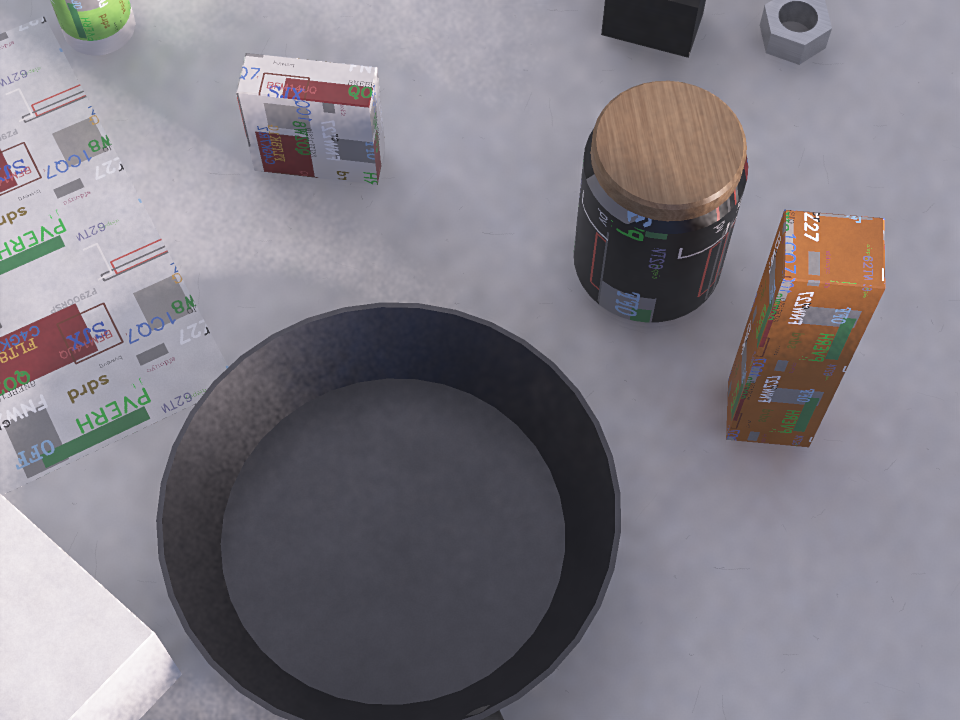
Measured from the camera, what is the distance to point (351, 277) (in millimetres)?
920

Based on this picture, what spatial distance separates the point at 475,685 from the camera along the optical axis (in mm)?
805

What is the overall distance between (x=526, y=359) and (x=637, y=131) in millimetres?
137

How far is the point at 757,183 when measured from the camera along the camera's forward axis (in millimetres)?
948

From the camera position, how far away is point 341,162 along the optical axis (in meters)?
0.930

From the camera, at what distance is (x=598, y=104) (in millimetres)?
974

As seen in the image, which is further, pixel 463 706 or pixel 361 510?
pixel 361 510

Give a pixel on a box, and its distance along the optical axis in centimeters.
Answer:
(312,118), 89.2 centimeters

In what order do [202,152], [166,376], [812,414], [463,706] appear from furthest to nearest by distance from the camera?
[202,152]
[166,376]
[812,414]
[463,706]

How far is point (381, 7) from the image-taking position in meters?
1.007

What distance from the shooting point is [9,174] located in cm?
95.1

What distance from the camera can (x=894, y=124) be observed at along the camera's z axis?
967 millimetres

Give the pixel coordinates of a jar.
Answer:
(659, 200)

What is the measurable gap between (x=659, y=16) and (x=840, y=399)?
0.264m

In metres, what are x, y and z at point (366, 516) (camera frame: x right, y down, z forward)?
(-0.062, 0.085, 0.850)

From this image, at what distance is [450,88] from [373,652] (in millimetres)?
363

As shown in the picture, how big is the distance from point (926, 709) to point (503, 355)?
0.947 ft

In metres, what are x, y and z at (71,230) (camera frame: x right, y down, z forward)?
(-0.244, -0.077, 0.934)

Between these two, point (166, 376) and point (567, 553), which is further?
point (166, 376)
